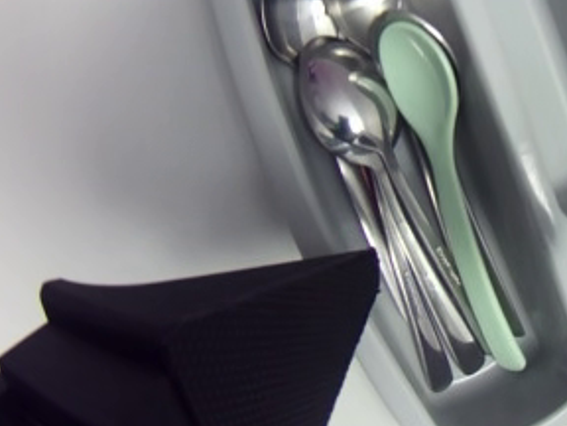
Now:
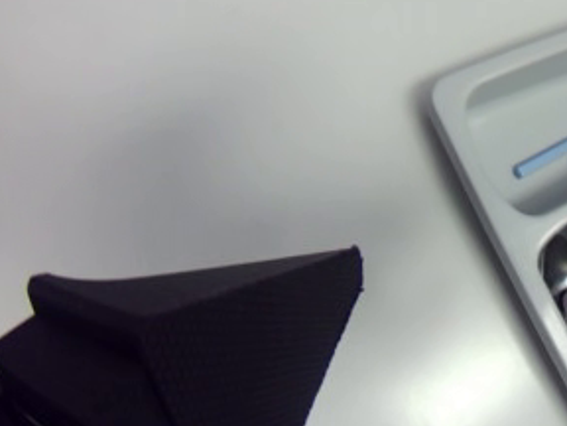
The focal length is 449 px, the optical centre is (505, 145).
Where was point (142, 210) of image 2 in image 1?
out of view
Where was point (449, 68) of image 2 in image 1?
out of view
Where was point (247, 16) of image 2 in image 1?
out of view
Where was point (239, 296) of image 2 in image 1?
on the gripper
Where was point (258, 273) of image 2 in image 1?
on the gripper
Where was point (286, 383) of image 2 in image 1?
on the gripper
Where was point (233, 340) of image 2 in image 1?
on the gripper
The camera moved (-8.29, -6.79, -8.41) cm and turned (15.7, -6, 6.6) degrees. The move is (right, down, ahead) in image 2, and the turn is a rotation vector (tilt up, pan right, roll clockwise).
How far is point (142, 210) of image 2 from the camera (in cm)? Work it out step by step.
Same point in image 1: out of view, so can't triangulate
Depth ≈ 17.7 cm
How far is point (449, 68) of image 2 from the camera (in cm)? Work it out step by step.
Same point in image 1: out of view, so can't triangulate
Depth ≈ 25.7 cm
